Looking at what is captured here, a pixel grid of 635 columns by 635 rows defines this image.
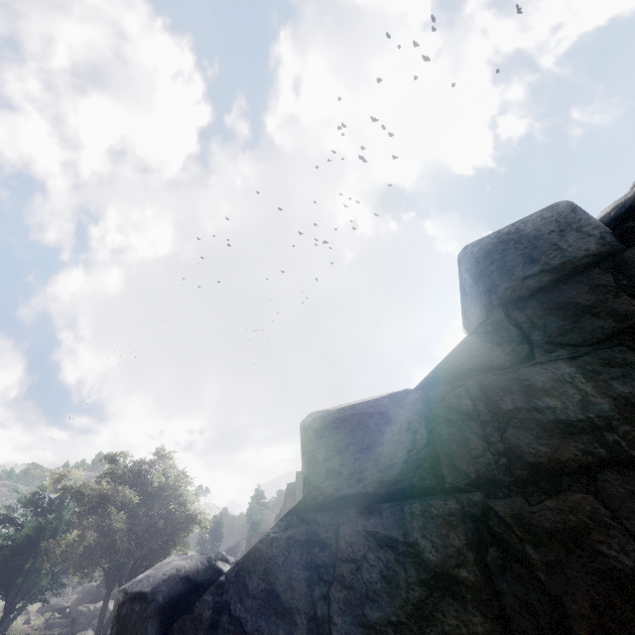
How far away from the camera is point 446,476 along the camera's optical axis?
1.32 metres

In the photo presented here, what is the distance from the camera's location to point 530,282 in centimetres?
165

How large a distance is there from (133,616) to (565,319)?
8.30ft

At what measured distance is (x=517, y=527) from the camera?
1.15m

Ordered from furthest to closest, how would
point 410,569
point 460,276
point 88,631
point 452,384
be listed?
point 88,631 → point 460,276 → point 452,384 → point 410,569

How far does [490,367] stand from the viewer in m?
1.51

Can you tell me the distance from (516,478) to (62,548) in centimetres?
2854

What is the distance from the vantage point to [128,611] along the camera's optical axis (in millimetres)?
1590

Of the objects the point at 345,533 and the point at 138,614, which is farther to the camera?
the point at 138,614

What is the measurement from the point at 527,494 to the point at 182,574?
172cm

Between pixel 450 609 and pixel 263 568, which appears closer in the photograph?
pixel 450 609

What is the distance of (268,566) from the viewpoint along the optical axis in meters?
1.40

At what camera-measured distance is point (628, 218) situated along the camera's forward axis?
1.82 meters

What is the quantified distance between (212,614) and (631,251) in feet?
8.41

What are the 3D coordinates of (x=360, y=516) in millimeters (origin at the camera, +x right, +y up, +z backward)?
(186, -856, -1366)

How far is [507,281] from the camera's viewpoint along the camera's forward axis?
1698mm

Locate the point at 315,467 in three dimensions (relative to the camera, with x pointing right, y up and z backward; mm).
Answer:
(-12, -730, -1542)

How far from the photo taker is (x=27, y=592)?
71.8 ft

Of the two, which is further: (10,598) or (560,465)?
(10,598)

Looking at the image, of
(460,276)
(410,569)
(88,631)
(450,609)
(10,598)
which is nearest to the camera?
(450,609)

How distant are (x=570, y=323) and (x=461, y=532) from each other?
3.43 feet

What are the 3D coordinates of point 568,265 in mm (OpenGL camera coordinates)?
(1280, 266, -1622)

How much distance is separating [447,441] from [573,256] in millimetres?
1159
